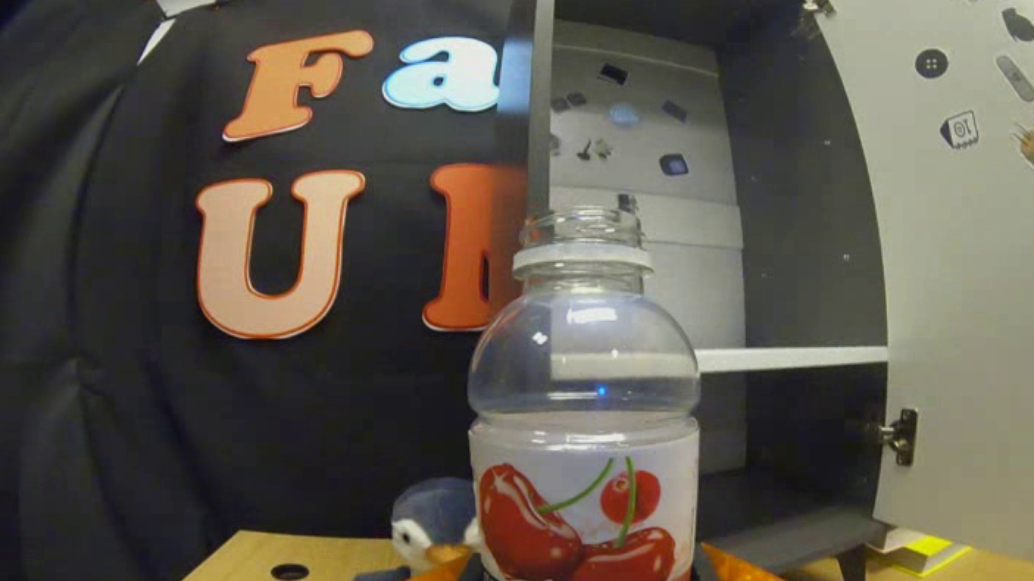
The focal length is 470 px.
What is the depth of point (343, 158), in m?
0.64
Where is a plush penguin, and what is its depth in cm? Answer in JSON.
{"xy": [431, 515], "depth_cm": 32.8}
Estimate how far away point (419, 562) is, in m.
0.33
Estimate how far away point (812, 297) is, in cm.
50.5
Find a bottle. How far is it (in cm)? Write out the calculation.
Position in the image: (581, 371)
Edges: (475, 475), (696, 475)
Size in pixels = 696 − 475 = 221 px
Real size ≈ 5.6 cm
Distance = focal length × real size / size in pixels = 470 × 5.6 / 221 = 11.9 cm
